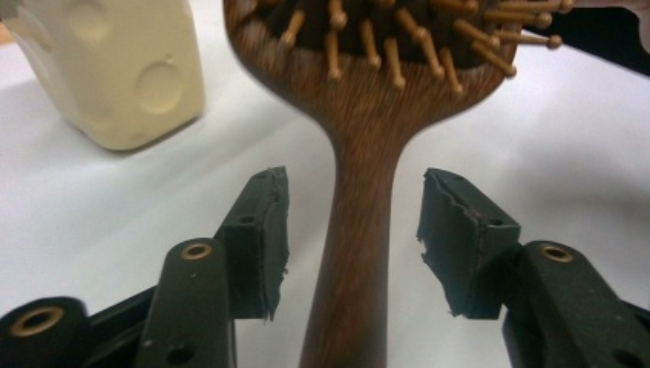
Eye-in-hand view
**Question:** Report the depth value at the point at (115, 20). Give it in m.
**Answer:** 0.164 m

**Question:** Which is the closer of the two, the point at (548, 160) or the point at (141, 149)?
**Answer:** The point at (141, 149)

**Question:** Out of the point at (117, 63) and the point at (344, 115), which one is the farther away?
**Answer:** The point at (117, 63)

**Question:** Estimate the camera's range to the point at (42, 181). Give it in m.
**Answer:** 0.200 m

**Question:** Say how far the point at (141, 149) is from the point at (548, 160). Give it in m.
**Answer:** 0.312 m

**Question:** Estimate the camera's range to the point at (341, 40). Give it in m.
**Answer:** 0.087 m

